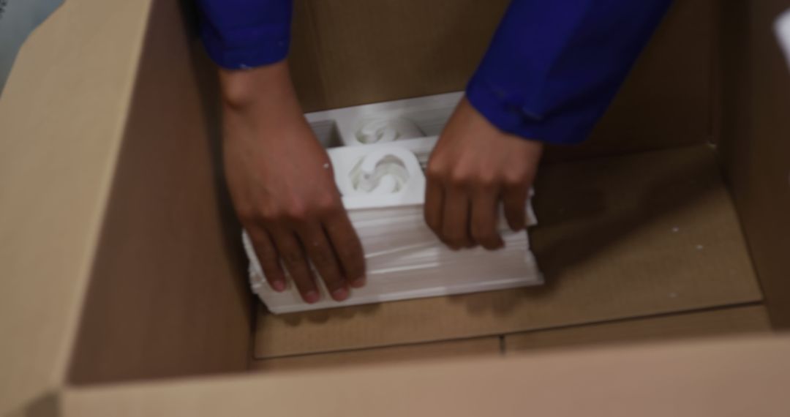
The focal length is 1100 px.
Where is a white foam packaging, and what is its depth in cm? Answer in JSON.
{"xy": [396, 211], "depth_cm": 85.7}
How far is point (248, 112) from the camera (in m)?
0.843
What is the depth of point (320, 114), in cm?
99.3
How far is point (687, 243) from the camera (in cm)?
91.0
